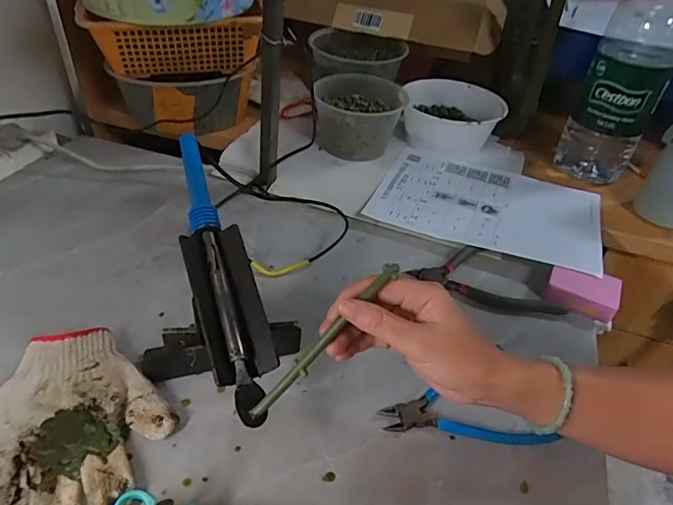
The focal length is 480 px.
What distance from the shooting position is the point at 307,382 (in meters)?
0.454

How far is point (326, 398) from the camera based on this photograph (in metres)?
0.444

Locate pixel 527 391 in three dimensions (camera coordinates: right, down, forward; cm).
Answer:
(13.9, 10.2, 35.4)

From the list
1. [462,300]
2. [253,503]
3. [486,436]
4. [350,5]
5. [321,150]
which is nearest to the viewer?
[253,503]

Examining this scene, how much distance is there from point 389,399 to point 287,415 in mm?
96

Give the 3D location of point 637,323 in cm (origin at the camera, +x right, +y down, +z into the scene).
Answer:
(45.9, 10.8, 74.2)

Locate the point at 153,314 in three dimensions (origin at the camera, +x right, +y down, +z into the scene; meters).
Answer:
(-0.196, 0.066, 0.510)

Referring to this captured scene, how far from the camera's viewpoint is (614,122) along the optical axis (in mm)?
682

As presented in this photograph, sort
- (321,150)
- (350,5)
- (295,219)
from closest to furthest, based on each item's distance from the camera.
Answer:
(295,219), (321,150), (350,5)

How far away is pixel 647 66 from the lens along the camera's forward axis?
0.653 meters

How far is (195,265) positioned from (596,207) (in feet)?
1.861

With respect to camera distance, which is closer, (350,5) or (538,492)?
(538,492)

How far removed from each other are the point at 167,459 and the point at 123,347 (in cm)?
13.6

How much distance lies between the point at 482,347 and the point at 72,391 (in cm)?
35.5

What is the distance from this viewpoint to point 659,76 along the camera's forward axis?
0.642m

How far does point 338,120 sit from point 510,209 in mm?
279

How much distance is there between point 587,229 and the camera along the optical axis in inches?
25.36

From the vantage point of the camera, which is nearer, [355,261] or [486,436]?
[486,436]

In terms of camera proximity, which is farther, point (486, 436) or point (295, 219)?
point (295, 219)

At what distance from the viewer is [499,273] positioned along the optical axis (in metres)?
0.593

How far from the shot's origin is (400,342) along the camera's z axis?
34.6 cm

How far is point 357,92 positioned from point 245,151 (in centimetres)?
21.4

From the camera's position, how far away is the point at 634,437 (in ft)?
1.207
